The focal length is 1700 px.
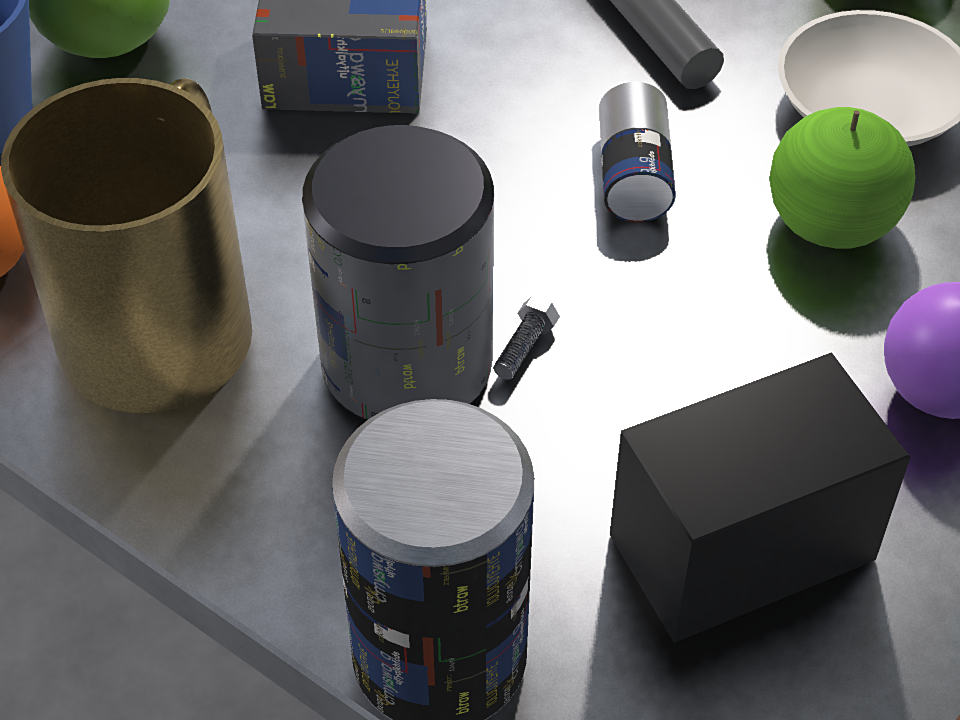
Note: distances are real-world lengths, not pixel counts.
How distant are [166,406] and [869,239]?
0.317m

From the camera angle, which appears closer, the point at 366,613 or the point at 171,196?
the point at 366,613

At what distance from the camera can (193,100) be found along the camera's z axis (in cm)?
67.7

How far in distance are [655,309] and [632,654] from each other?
6.88 inches

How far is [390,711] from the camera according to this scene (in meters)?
0.619

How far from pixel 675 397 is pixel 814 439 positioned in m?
0.110

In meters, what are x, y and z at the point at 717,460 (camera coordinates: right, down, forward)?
(0.086, 0.036, 0.616)

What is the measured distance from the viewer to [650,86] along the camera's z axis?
31.58 inches

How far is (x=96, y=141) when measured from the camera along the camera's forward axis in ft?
2.310

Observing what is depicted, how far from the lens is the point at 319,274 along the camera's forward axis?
2.166 feet

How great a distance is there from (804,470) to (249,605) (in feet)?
0.719

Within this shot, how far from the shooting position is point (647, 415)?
0.718 metres

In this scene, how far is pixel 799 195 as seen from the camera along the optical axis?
2.447 ft

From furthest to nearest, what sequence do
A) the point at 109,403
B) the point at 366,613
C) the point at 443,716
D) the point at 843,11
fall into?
the point at 843,11 → the point at 109,403 → the point at 443,716 → the point at 366,613

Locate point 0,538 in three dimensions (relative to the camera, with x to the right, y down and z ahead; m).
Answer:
(-0.453, 0.169, 1.604)

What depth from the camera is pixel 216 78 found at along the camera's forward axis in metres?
0.852

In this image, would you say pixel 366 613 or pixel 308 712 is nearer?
pixel 366 613
